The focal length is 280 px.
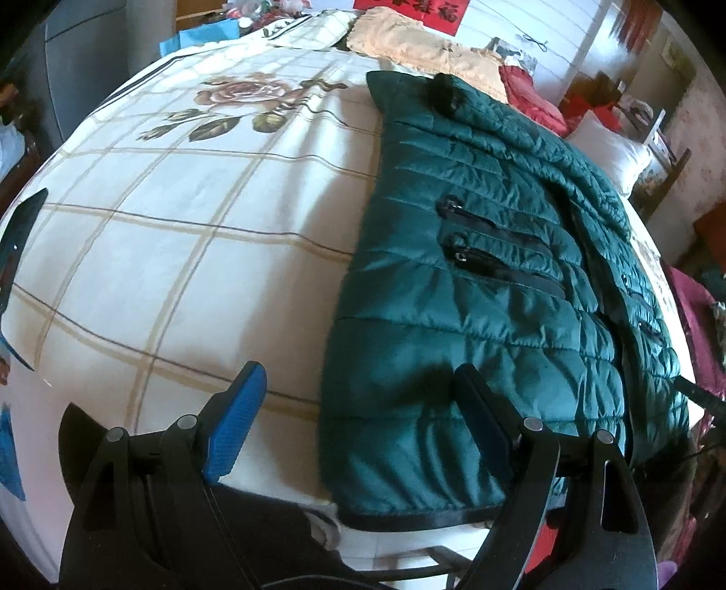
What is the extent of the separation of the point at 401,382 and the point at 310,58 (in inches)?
27.70

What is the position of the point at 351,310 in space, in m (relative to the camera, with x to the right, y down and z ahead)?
(-0.003, 0.006, 0.134)

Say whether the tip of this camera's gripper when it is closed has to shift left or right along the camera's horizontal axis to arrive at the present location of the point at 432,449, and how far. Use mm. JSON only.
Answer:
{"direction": "right", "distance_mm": 32}

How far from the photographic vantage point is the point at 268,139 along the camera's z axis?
0.240m

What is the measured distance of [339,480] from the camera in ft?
0.313

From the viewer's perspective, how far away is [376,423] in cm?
10.7

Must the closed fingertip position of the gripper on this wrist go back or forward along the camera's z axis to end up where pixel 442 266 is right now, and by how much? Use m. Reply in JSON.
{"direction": "forward", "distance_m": 0.027}

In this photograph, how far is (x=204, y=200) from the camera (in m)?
0.184

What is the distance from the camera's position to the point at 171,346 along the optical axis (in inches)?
5.00

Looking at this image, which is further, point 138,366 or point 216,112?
point 216,112

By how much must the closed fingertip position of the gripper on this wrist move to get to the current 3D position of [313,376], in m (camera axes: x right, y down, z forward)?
(-0.023, 0.006, 0.008)

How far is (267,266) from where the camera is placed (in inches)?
6.51

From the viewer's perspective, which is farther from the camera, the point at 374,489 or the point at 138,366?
the point at 138,366

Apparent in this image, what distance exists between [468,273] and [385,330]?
0.227ft

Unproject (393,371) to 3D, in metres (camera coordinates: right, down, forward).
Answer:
(0.015, 0.032, 0.118)

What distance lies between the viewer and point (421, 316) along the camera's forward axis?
5.26 inches

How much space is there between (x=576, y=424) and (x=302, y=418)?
0.528 ft

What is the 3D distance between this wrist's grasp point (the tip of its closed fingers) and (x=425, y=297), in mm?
49

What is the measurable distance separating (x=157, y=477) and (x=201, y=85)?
527 millimetres

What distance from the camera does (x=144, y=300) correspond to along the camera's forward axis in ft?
0.442

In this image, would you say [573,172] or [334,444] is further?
[573,172]

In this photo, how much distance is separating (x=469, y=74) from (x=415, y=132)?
927mm

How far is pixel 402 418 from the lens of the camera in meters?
0.109

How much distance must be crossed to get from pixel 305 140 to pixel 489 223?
19.3 centimetres

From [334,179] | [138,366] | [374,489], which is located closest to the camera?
[374,489]

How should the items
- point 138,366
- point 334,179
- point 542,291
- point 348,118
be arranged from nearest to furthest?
point 138,366
point 542,291
point 334,179
point 348,118

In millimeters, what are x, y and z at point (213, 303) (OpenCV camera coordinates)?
(-84, 4, 146)
